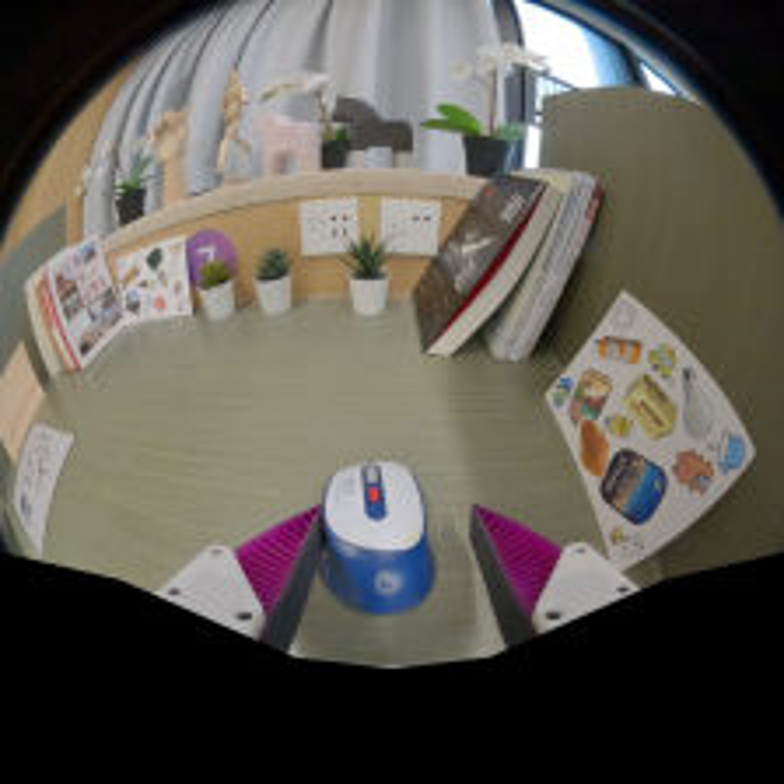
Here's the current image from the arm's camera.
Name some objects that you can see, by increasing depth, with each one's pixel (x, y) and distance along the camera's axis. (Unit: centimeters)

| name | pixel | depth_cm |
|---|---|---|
| book | [505, 222] | 27.5 |
| book | [551, 292] | 29.7 |
| book | [502, 334] | 34.4 |
| small potted succulent | [369, 285] | 39.9 |
| white wall socket | [327, 225] | 40.0 |
| purple round card | [204, 246] | 40.0 |
| small potted succulent | [274, 267] | 40.1 |
| small potted succulent | [215, 278] | 40.2 |
| white wall socket | [407, 225] | 40.5 |
| book | [152, 278] | 40.8 |

